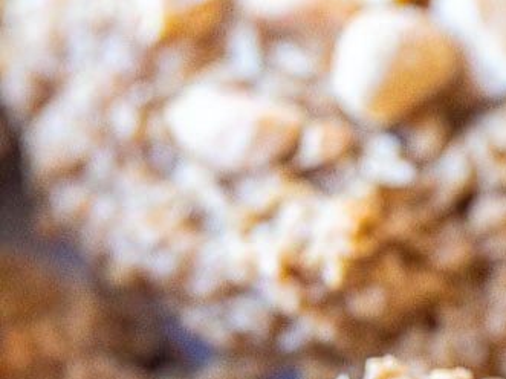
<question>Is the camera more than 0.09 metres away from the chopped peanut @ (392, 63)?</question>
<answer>Yep</answer>
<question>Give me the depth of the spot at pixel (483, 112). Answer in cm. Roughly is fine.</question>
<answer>Looks like 20 centimetres.</answer>
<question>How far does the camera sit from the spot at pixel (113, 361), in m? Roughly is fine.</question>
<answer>The spot at pixel (113, 361) sits about 0.21 metres away.</answer>
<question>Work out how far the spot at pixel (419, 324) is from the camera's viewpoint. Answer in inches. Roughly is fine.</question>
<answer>Looks like 8 inches.</answer>
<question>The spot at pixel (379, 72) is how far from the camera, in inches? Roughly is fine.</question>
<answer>8 inches, roughly.</answer>
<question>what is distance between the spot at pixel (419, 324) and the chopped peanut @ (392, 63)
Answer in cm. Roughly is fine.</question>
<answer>Just about 2 centimetres.</answer>
